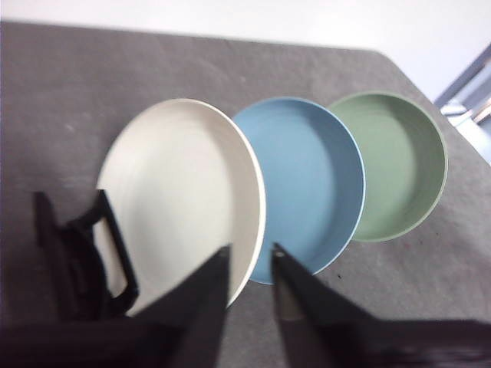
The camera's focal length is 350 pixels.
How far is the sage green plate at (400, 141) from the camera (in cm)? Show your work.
Physical span ≈ 18.8 cm
Opposite edges: (380, 92), (406, 231)
Span in the image = √((406 − 380)² + (231 − 92)²) = 141 px
Depth = focal length × physical span ÷ span in the image = 350 × 18.8 ÷ 141 = 46.7 cm
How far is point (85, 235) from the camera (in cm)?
34.6
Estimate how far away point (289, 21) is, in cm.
80.5
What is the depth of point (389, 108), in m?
0.476
